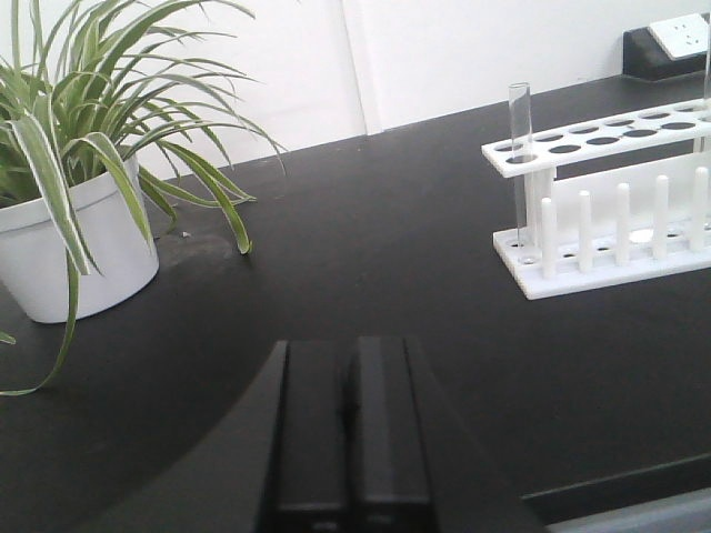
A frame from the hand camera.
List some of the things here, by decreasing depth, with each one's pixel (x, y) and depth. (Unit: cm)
- white plant pot: [32, 259]; 49.7 cm
- white test tube rack: [650, 220]; 43.4 cm
- clear glass test tube: [519, 93]; 40.3 cm

